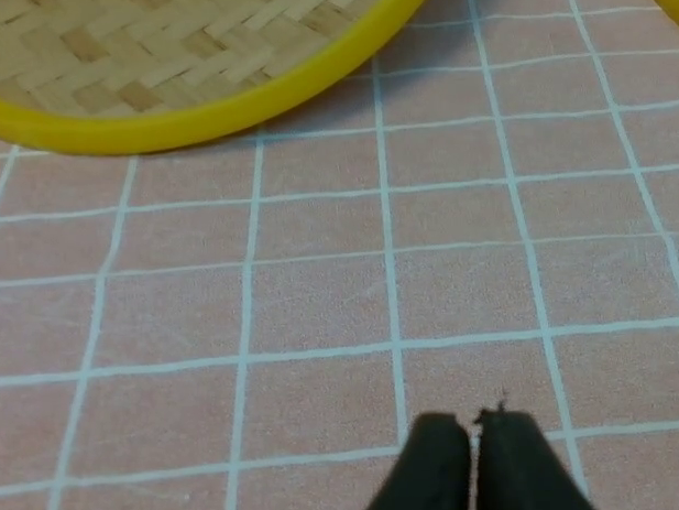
For this image, determine the depth of point <91, 181>. Use cm. Answer: 37.9
Along the viewing direction, how far away is point <210, 427>? Use cm. Answer: 29.1
What depth would a depth sensor at the camera report for point <283, 45>? Use cm. Answer: 39.3
